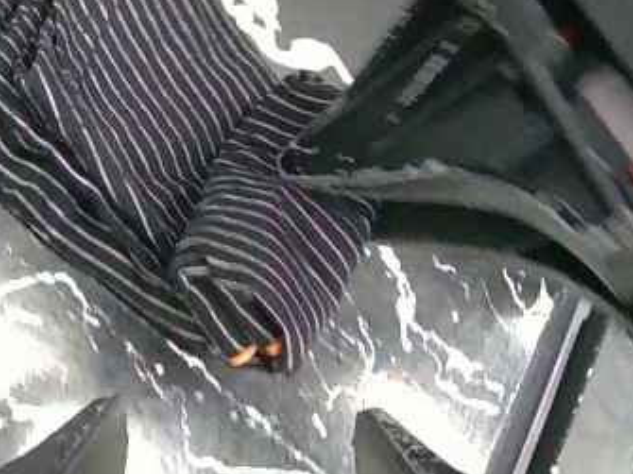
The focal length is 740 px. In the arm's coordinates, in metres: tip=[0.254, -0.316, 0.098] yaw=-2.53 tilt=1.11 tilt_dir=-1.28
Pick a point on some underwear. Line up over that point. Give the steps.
Underwear: at (17, 16)
Going straight down, the gripper lands at: (92, 428)
Error right in the picture ≈ -0.034 m
Error up in the picture ≈ 0.112 m
Picture right, in the arm's axes = (cos(yaw), sin(yaw)) = (cos(-2.53), sin(-2.53)) = (-0.819, -0.574)
Picture up, in the arm's axes = (-sin(yaw), cos(yaw)) = (0.574, -0.819)
Move = error right · picture right + error up · picture up = -0.034 · (-0.819, -0.574) + 0.112 · (0.574, -0.819) = (0.092, -0.072) m
New position = tip + move = (0.254, -0.316) + (0.092, -0.072) = (0.346, -0.388) m
Distance to move = √(0.092² + (-0.072)²) = 0.117 m
Already lined up (within 0.02 m)? 0.117 ≥ 0.02, so no
